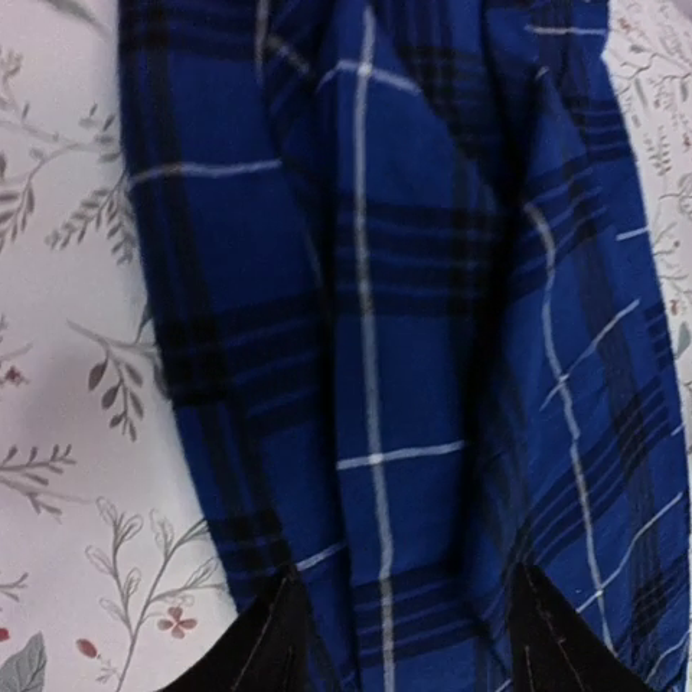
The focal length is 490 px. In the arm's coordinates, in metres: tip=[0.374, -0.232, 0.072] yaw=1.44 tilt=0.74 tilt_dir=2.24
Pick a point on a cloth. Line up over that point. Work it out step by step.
Cloth: at (398, 289)
Where the gripper would land: (307, 517)
Gap right in the image ~ 0.027 m
Gap up in the image ~ 0.071 m
Image right, in the arm's axes = (cos(yaw), sin(yaw)) = (cos(1.44), sin(1.44)) = (0.130, 0.991)
Image up, in the arm's axes = (-sin(yaw), cos(yaw)) = (-0.991, 0.130)
Move = gap right * image right + gap up * image up = 0.027 * (0.130, 0.991) + 0.071 * (-0.991, 0.130) = (-0.067, 0.036) m
Goal = tip + move = (0.374, -0.232) + (-0.067, 0.036) = (0.307, -0.196) m
Distance to move = sqrt((-0.067)**2 + 0.036**2) = 0.076 m
Lined up already (within 0.02 m)? 0.076 >= 0.02, so no
